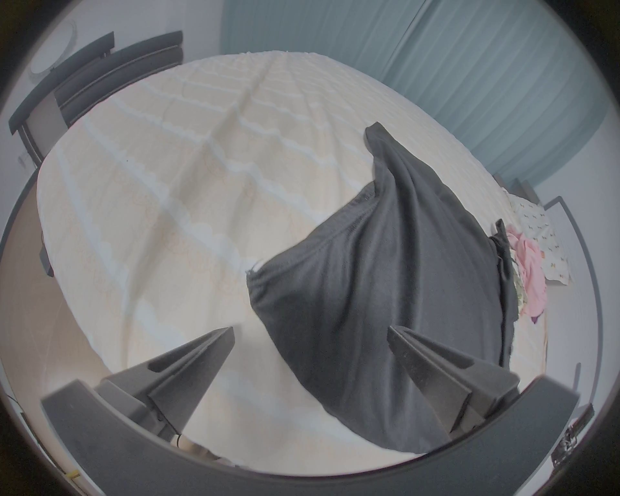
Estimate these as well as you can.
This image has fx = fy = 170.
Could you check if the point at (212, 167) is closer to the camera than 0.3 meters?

yes

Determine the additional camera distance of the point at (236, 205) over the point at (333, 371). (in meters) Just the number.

0.035

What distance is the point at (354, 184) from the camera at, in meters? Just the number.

0.189

